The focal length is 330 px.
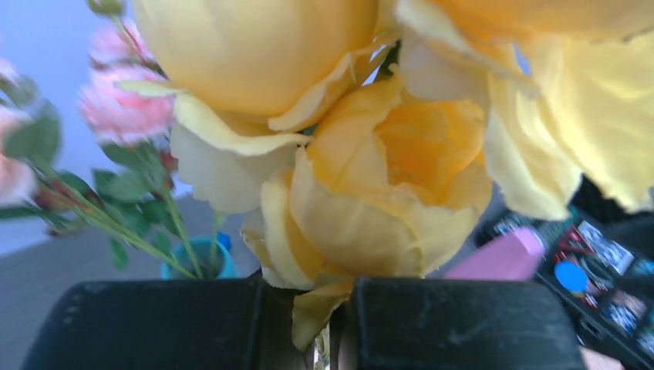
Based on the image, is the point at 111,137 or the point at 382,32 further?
the point at 111,137

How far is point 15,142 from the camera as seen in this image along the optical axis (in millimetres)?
201

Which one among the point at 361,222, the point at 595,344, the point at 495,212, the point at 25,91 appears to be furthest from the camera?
the point at 495,212

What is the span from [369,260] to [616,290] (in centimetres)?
71.6

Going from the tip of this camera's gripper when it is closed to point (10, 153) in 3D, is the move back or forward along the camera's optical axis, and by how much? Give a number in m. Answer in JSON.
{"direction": "forward", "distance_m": 0.050}

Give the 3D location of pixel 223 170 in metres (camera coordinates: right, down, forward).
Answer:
(-0.024, -0.003, 0.078)

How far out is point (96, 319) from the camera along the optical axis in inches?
1.25

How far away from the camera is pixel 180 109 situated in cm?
7.0

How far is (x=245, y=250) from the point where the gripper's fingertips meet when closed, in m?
0.50

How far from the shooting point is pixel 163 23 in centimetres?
6.5

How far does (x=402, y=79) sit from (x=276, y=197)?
36mm

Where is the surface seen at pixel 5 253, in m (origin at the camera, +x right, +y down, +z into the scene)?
(-0.549, 0.116, 0.564)

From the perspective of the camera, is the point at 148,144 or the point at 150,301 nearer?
the point at 150,301

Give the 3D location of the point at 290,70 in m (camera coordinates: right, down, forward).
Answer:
(-0.008, -0.024, 0.068)

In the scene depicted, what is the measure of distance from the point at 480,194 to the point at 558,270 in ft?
2.13

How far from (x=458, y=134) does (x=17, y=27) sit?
54.6 centimetres

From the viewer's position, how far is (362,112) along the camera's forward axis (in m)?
0.07

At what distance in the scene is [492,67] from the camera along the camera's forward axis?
0.204 ft

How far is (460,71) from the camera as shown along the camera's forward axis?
65mm

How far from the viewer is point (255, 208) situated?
0.08 m

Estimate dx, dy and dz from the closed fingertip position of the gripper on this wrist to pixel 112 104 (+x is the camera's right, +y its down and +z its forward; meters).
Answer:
(-0.162, -0.081, 0.104)

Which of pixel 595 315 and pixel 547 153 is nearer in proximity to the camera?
pixel 547 153

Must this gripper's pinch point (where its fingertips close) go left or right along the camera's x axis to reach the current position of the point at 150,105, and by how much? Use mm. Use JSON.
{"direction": "left", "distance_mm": 135}

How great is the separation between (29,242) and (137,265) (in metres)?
0.20

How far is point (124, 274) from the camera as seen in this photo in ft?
1.83

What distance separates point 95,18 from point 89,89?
245 mm

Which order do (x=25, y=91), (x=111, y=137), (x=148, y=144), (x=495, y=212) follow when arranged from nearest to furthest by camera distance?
(x=25, y=91)
(x=111, y=137)
(x=148, y=144)
(x=495, y=212)
